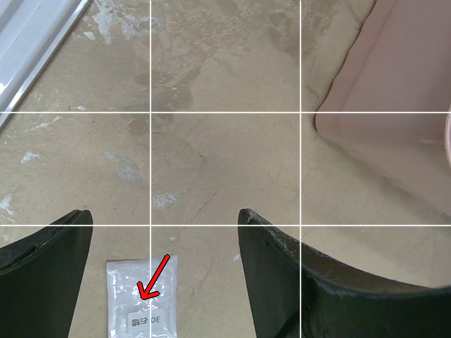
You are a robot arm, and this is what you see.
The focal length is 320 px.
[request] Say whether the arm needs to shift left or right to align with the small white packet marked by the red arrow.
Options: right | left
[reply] left
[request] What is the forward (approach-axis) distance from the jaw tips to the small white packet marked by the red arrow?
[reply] 1.4 cm
